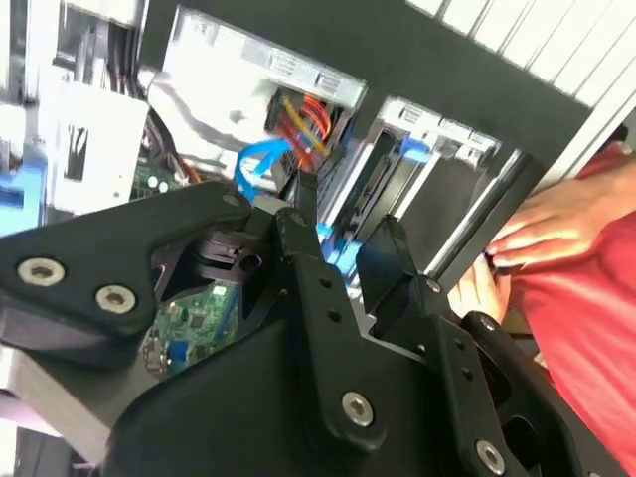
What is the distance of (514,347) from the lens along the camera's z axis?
109mm

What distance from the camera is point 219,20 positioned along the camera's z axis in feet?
0.477

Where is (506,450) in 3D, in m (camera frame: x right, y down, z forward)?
(0.033, 0.037, 0.068)

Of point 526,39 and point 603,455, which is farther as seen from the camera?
point 526,39

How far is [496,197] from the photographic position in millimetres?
243

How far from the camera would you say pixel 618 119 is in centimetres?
46.6

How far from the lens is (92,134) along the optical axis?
0.547 feet

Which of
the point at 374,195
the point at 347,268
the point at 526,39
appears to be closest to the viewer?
the point at 374,195

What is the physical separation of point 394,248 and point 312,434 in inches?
3.26

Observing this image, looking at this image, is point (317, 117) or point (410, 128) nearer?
point (410, 128)

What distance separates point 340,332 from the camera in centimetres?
7.7

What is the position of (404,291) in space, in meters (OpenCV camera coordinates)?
(0.027, 0.016, 0.118)

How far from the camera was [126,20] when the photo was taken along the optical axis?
0.141 m

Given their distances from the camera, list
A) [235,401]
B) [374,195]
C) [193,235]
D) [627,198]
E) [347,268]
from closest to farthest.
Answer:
[235,401]
[193,235]
[374,195]
[347,268]
[627,198]

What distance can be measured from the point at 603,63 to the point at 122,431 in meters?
0.528

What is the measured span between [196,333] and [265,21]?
40.2 cm

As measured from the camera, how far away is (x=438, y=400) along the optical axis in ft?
0.251

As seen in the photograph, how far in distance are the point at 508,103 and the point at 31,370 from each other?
0.711ft

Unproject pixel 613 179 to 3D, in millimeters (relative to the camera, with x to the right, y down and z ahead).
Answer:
(382, -74, 500)

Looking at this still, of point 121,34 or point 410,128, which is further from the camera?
point 410,128

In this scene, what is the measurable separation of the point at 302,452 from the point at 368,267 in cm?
9.1

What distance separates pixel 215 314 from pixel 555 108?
0.390 metres

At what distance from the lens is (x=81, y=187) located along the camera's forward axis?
0.180 meters
